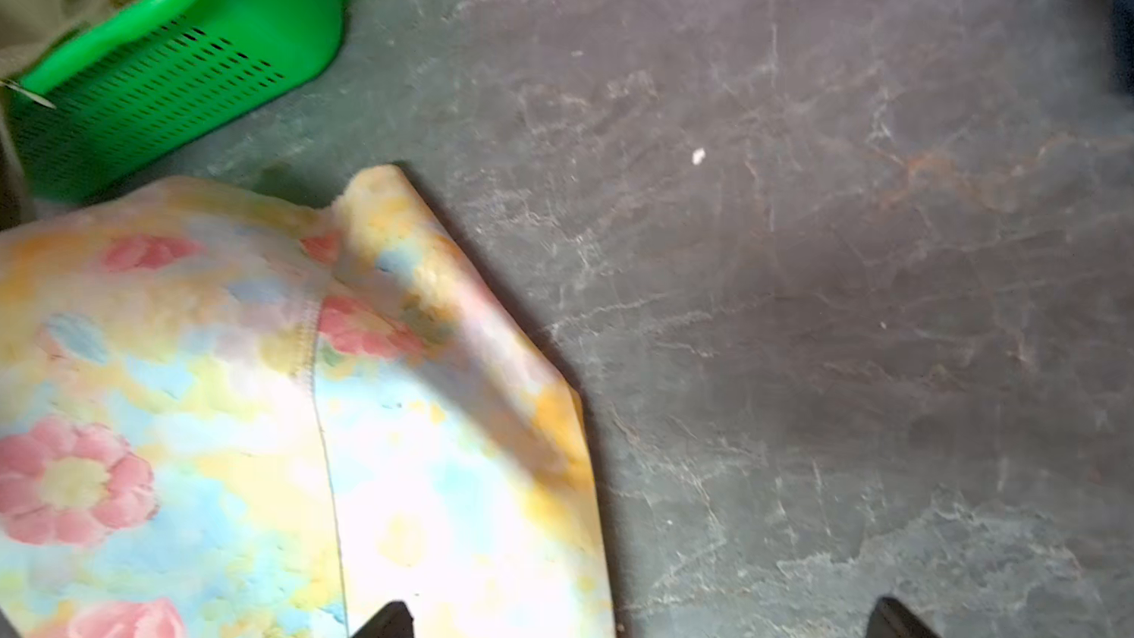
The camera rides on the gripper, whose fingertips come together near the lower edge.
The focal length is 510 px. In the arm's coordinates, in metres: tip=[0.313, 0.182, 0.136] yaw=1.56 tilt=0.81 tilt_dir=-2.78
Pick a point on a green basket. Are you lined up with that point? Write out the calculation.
Green basket: at (234, 33)
Where the gripper would land if lowered straight down: (735, 556)
Error right in the image ≈ -0.261 m
Error up in the image ≈ 0.266 m
Image right, in the arm's axes = (cos(yaw), sin(yaw)) = (cos(1.56), sin(1.56)) = (0.011, 1.000)
Image up, in the arm's axes = (-sin(yaw), cos(yaw)) = (-1.000, 0.011)
Move = error right × image right + error up × image up = -0.261 × (0.011, 1.000) + 0.266 × (-1.000, 0.011) = (-0.269, -0.258) m
Goal = tip + move = (0.313, 0.182) + (-0.269, -0.258) = (0.044, -0.076) m
Length of the move = √((-0.269)² + (-0.258)²) = 0.373 m
Lined up (within 0.02 m)? 0.373 ≥ 0.02, so no
